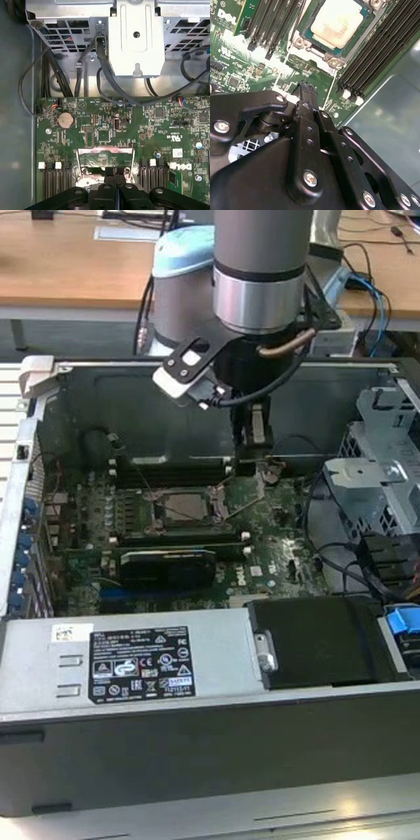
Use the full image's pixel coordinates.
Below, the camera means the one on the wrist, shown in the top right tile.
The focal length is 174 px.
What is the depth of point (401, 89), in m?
0.187
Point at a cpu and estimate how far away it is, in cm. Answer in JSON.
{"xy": [337, 26], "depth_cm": 17.7}
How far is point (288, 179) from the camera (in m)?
0.063
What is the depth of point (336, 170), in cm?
8.2
